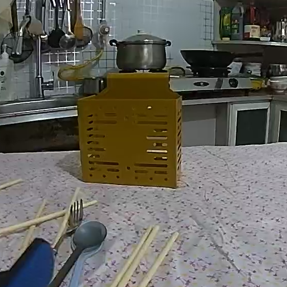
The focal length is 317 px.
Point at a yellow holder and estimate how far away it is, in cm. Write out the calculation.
Location: (129, 137)
Endpoints: (78, 130), (181, 130)
Size in the image = 181 − 78 = 103 px
True size ≈ 15.6 cm
Distance = focal length × true size ÷ size in the image = 317 × 15.6 ÷ 103 = 48.0 cm
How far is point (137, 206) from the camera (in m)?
0.397
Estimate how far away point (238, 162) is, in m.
0.552
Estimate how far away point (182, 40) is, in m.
1.961
